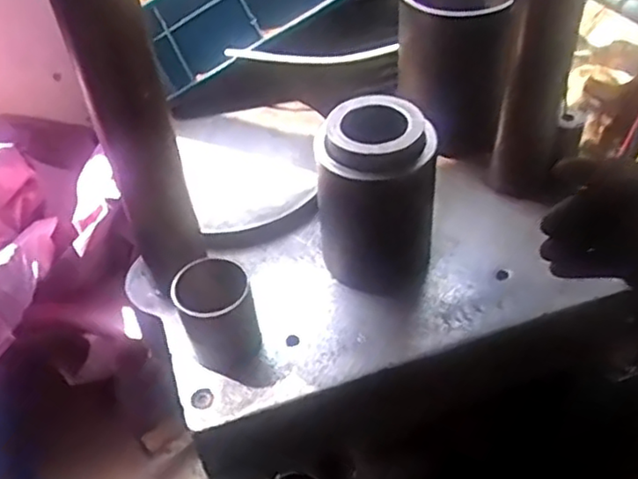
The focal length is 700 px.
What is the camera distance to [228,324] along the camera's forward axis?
644 millimetres

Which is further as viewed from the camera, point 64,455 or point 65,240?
point 64,455

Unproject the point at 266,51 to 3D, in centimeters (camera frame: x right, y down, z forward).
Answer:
(-6.9, -24.6, 92.2)

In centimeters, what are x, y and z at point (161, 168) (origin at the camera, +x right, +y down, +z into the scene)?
(-14.7, -6.6, 65.3)

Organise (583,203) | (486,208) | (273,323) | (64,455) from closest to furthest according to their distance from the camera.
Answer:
1. (583,203)
2. (273,323)
3. (486,208)
4. (64,455)

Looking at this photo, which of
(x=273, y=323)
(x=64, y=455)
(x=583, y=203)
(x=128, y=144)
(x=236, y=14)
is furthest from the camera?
(x=64, y=455)

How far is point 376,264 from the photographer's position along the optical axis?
693mm

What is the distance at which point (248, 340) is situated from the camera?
2.130 feet

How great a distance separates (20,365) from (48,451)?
0.179 meters

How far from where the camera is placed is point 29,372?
1048 mm

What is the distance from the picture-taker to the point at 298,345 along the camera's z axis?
26.60 inches

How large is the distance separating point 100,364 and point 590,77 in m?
0.789

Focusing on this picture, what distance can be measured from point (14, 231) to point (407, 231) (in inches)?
24.58

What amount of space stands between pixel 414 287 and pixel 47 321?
0.578m

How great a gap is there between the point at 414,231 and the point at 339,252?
83 mm

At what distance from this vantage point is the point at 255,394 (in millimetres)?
633

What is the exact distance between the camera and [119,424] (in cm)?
114.4

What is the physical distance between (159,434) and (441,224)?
550mm

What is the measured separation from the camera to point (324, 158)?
628 mm

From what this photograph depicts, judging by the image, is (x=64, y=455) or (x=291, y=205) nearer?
(x=291, y=205)

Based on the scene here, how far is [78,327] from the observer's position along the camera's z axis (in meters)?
1.010

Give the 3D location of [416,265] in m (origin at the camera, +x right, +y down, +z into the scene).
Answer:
(0.096, 0.026, 0.687)

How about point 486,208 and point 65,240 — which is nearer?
point 486,208
